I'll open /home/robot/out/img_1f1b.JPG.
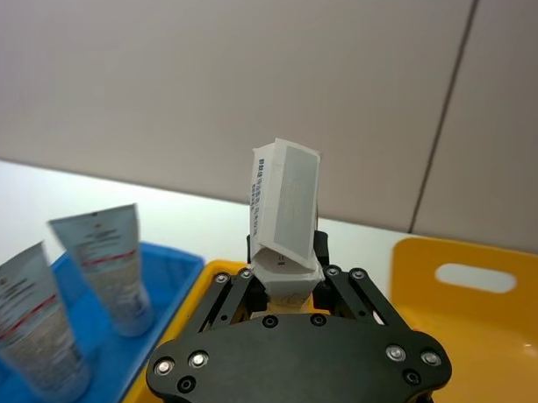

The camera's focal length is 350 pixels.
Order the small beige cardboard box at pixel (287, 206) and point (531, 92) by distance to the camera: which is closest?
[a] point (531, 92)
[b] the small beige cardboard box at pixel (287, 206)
b
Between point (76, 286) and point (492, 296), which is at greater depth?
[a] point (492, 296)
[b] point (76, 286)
b
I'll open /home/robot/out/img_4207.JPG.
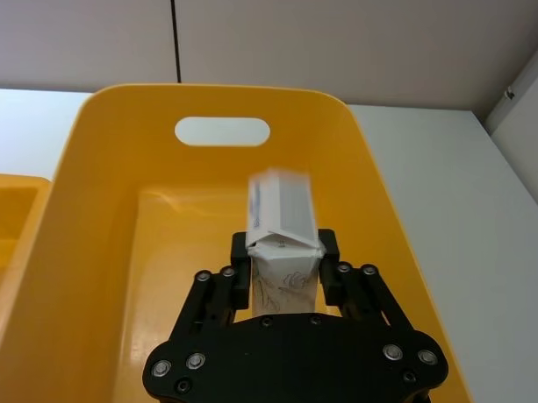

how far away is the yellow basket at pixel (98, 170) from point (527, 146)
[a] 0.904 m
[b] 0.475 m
b
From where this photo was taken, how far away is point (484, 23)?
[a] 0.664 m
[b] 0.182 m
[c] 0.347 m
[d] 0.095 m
c
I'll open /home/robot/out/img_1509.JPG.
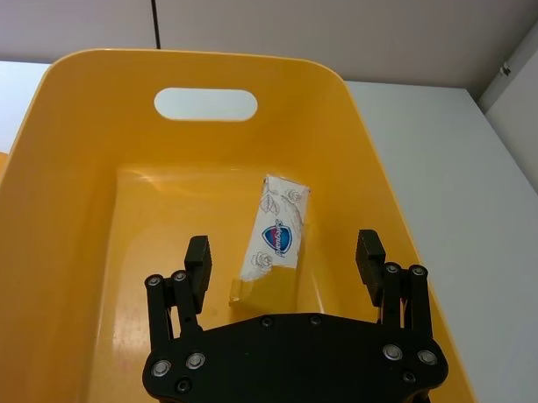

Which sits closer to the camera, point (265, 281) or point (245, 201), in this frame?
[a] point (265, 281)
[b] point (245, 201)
a
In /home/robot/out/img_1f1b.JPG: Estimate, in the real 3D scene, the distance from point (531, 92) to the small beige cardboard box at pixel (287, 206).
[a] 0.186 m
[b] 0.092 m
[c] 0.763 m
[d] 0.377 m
d
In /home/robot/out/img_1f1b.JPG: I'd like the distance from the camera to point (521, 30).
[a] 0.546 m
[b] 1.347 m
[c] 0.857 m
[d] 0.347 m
d
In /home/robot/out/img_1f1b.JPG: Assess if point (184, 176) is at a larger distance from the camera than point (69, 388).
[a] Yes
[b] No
a
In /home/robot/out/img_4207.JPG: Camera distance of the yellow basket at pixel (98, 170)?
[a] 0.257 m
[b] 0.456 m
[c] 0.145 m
a
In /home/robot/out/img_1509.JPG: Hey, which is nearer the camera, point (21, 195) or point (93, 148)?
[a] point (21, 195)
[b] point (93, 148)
a
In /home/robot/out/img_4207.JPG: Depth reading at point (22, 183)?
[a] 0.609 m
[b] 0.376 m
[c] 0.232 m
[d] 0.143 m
c
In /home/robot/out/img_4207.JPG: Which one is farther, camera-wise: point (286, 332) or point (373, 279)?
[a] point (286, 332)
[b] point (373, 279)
b
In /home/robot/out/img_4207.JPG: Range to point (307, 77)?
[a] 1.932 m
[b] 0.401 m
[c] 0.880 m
b
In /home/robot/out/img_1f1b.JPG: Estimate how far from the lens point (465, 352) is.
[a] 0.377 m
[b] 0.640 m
a
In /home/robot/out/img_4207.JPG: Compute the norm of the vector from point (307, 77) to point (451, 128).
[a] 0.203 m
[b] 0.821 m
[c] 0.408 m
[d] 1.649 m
a
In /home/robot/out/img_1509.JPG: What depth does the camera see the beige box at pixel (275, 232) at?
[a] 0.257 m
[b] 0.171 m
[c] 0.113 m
a
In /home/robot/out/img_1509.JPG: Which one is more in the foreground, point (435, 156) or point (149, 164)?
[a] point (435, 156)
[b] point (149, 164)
b
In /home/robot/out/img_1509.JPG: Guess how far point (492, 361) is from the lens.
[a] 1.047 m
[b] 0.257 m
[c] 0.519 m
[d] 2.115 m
b
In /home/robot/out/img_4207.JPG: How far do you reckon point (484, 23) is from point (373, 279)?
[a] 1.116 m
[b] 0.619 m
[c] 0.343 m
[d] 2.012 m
c
